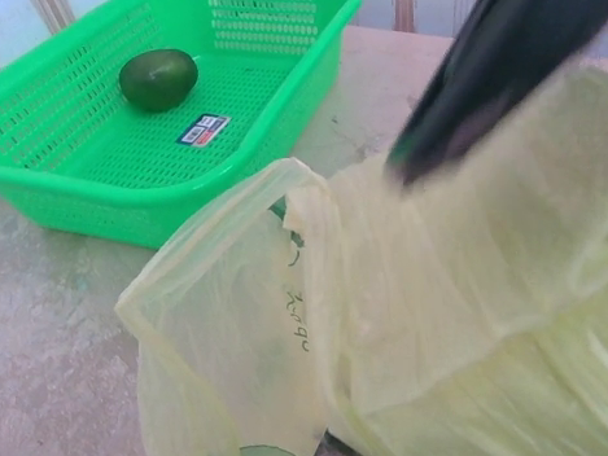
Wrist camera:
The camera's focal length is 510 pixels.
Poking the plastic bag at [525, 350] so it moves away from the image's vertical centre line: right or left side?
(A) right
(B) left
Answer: B
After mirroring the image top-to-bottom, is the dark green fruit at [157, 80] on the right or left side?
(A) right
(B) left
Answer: B
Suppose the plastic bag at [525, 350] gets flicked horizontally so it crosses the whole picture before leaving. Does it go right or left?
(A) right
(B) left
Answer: B
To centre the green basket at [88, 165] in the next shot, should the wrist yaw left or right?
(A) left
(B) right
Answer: A
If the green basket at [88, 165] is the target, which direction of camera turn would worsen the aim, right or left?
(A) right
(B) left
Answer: A
